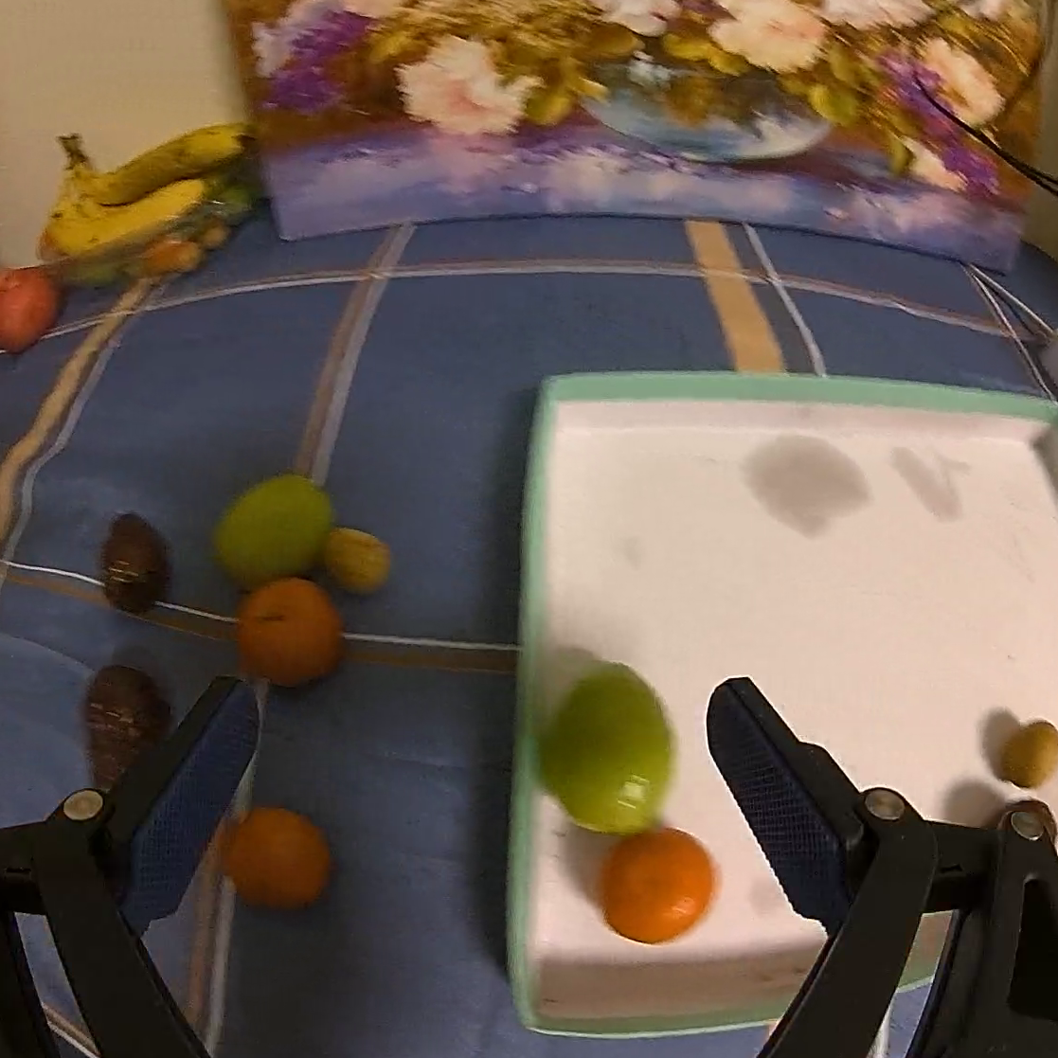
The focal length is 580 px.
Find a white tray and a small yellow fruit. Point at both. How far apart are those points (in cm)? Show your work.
White tray: at (814, 388), depth ≈ 21.3 cm
Small yellow fruit: at (356, 561), depth ≈ 21.2 cm
Offset across the image ≈ 20.1 cm
Depth offset = 21.3 − 21.2 = 0.1 cm
Total distance = √(offset across the image² + depth offset²) = √(20.1² + 0.1²) = 20.1 cm
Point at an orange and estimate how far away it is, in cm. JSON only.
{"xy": [290, 632], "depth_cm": 18.7}
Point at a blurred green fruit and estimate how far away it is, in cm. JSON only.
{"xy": [610, 748], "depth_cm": 14.7}
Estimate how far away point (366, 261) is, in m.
0.345
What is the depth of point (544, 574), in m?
0.200
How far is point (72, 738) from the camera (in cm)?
19.8
